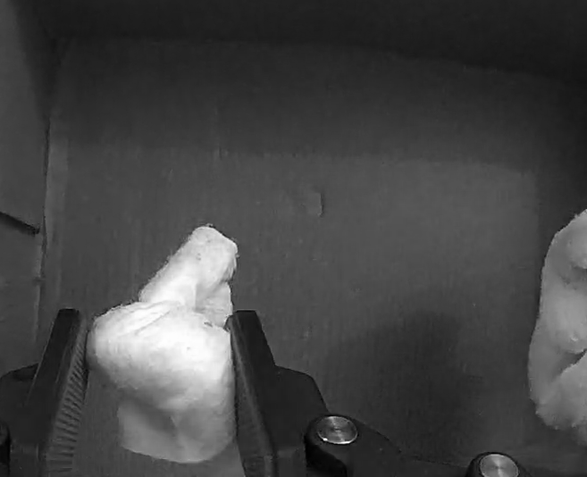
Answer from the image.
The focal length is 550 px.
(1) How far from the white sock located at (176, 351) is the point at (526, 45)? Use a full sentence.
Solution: The point at (526, 45) and the white sock located at (176, 351) sit about 196mm from each other.
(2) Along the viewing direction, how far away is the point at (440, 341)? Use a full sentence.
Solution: Along the camera's viewing axis, the point at (440, 341) is 221mm out.
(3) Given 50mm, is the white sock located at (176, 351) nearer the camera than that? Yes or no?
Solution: no
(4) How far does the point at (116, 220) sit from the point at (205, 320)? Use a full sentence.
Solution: distance from the point at (205, 320) to the point at (116, 220) is roughly 92mm
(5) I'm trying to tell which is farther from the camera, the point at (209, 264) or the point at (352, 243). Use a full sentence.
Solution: For the point at (209, 264) versus the point at (352, 243), the deeper object is the point at (352, 243).
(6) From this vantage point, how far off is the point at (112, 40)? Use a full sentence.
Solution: The point at (112, 40) has a depth from the camera of 200mm.
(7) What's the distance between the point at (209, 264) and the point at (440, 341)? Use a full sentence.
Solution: The segment joining the point at (209, 264) and the point at (440, 341) has a length of 125mm.
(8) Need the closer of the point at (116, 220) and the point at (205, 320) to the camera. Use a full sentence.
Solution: Between the point at (116, 220) and the point at (205, 320), the lens is nearest to the point at (205, 320).
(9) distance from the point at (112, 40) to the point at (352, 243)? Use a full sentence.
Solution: A straight line from the point at (112, 40) to the point at (352, 243) would be 125mm long.
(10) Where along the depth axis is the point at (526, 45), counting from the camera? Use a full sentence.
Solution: From where the picture was taken, the point at (526, 45) is about 214mm away.
